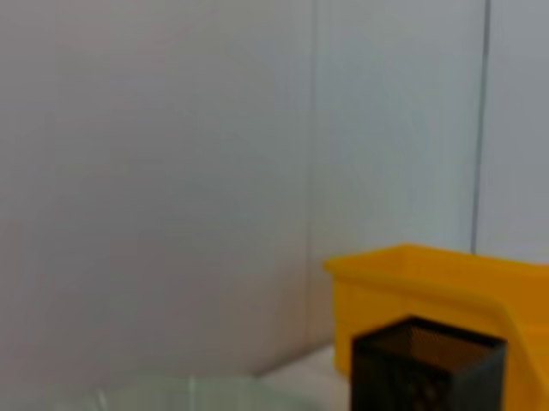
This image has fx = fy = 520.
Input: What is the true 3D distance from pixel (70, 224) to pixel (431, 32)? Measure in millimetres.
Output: 553 mm
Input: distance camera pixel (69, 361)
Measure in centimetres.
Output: 39.8 cm
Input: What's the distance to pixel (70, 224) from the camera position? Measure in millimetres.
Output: 389 mm
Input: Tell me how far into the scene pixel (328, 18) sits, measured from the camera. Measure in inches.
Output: 22.5 in
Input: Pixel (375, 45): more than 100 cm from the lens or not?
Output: no
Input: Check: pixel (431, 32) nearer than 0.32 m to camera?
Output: no
